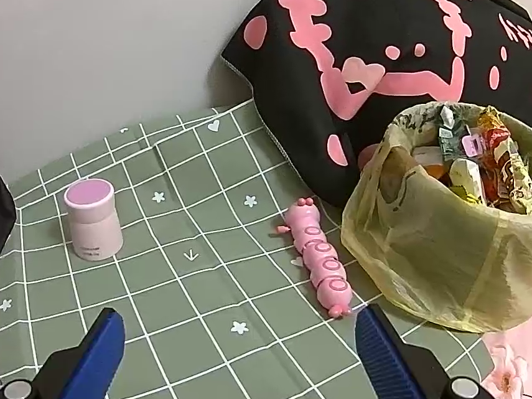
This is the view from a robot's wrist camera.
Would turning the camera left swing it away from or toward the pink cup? toward
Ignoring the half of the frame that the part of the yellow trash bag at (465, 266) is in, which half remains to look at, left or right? left
